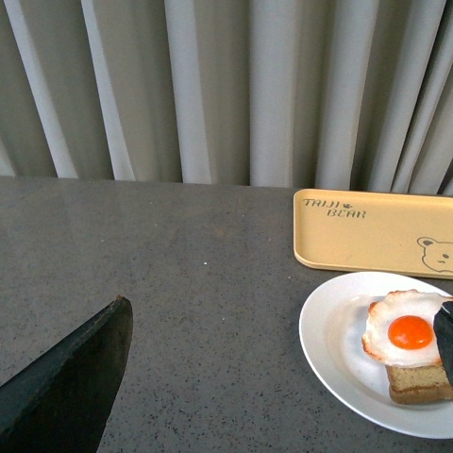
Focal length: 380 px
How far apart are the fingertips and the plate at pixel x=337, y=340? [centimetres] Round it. 32
